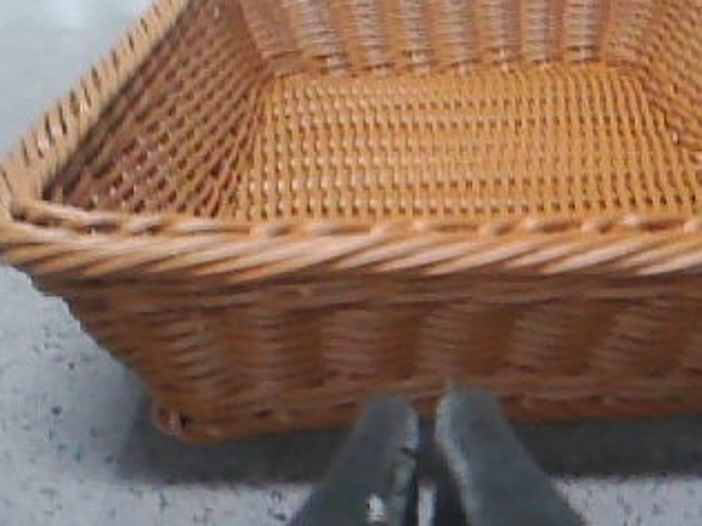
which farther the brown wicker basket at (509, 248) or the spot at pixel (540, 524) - the brown wicker basket at (509, 248)
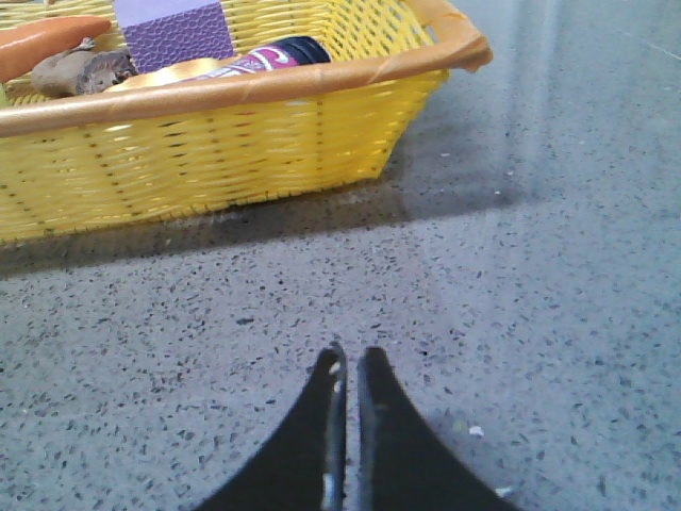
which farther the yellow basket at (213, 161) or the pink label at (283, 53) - the pink label
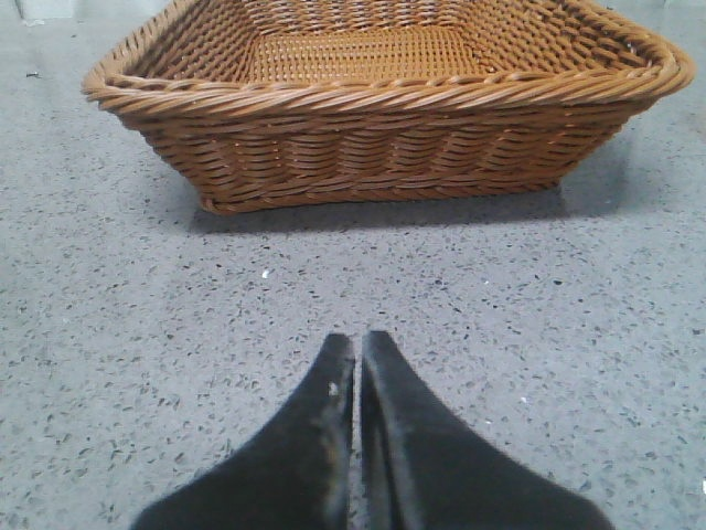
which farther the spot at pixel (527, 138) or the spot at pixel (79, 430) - the spot at pixel (527, 138)
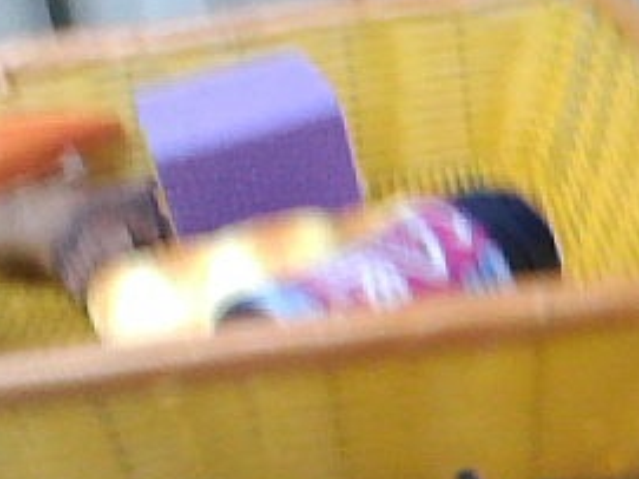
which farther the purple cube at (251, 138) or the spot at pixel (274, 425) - the purple cube at (251, 138)
